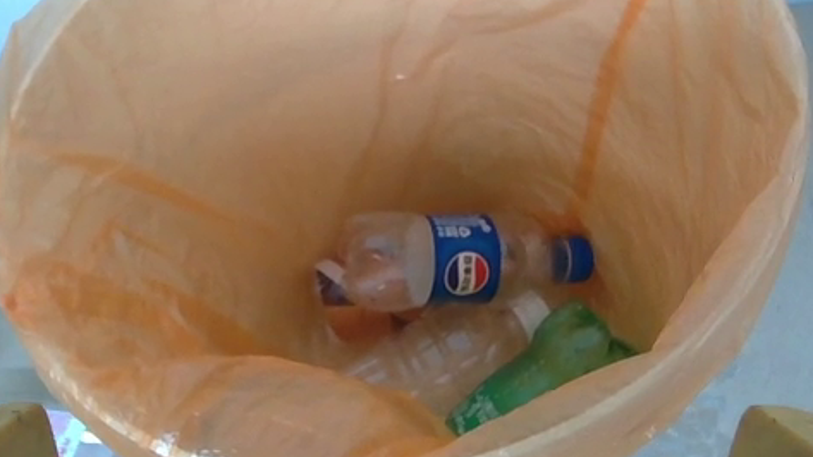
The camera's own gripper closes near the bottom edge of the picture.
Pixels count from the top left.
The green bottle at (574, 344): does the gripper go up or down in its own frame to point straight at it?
down
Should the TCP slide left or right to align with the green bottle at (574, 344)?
right
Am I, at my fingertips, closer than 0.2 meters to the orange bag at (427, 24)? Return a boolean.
false
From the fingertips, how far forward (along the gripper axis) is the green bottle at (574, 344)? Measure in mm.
219 millimeters
